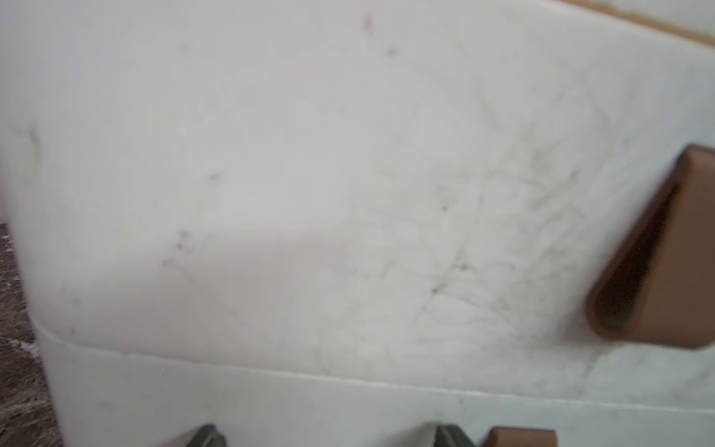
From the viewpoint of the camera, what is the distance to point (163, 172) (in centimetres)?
6.0

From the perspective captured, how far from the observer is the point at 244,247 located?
6.7cm

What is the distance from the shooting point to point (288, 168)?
62 millimetres

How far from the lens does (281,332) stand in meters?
0.073

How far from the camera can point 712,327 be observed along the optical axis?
7.4cm

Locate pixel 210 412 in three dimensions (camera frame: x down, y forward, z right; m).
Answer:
(0.042, 0.079, -0.035)

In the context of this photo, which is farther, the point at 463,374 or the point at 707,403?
the point at 707,403

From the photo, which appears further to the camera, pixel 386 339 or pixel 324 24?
pixel 386 339

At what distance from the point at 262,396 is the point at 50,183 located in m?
0.058

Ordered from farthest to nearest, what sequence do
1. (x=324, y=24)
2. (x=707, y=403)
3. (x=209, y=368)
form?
(x=707, y=403) → (x=209, y=368) → (x=324, y=24)

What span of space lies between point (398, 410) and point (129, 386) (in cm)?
6.2

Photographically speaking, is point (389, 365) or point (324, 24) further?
point (389, 365)

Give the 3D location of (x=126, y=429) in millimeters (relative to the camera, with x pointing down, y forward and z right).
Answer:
(46, 80, -56)

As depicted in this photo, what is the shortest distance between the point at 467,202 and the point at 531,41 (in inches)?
1.00

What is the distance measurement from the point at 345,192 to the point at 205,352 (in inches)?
1.72

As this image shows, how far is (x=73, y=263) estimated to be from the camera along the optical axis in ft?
0.210

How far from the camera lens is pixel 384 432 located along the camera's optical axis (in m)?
0.090

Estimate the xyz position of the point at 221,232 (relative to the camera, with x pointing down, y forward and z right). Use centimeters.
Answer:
(0.2, 6.5, -2.6)

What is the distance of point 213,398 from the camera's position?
0.255ft

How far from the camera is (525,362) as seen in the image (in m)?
0.085

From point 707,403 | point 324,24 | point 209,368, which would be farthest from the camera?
point 707,403

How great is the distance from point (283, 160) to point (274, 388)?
4.9cm

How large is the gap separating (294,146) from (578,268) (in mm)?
62
